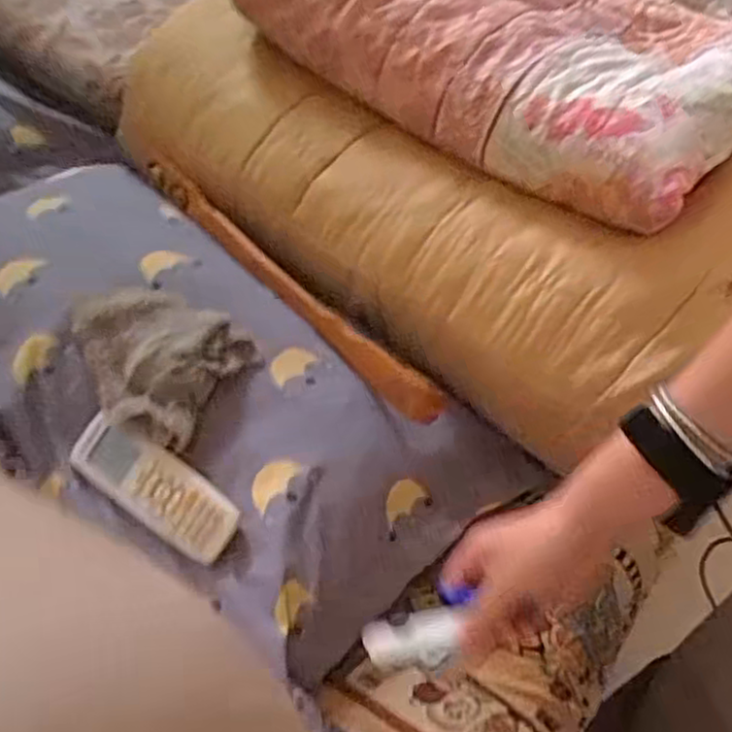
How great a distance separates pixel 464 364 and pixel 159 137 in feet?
1.447

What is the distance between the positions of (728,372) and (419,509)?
302mm

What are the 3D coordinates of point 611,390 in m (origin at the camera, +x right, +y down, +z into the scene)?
(0.205, 0.021, 0.608)

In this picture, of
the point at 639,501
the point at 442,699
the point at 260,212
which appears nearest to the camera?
the point at 639,501

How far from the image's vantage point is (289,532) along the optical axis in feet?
1.827

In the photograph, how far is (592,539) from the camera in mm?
440

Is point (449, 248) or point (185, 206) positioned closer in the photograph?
point (449, 248)

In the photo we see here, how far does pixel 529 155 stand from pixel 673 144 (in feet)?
0.386

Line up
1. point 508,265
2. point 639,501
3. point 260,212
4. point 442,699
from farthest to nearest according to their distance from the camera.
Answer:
point 260,212 → point 508,265 → point 442,699 → point 639,501

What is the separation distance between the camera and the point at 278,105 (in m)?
0.772

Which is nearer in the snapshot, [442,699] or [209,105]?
[442,699]

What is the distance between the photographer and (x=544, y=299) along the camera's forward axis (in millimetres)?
625

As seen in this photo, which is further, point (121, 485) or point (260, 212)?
point (260, 212)

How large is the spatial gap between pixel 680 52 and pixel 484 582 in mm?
624

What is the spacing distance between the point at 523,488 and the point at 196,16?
24.25 inches

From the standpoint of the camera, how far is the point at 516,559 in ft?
1.475

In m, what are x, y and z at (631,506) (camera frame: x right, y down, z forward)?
(0.158, 0.084, 0.432)

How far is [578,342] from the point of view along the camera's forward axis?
60.9 centimetres

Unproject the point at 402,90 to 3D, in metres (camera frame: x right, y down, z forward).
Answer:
(0.036, -0.269, 0.709)

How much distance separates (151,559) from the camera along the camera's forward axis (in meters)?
0.540

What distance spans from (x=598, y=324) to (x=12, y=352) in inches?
20.03

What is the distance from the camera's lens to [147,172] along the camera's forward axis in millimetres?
804

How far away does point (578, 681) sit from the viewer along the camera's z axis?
2.055 ft
